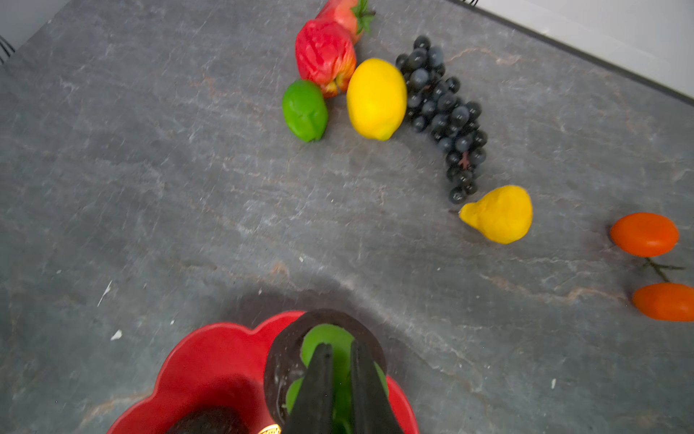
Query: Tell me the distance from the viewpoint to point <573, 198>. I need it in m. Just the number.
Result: 0.284
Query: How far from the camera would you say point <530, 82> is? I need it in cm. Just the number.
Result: 32.5
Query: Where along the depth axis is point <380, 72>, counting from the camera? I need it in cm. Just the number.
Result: 26.0
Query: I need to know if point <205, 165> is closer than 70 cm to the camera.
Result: yes
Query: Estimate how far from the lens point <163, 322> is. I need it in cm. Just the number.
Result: 25.1
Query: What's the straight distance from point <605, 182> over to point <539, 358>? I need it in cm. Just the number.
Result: 21.3
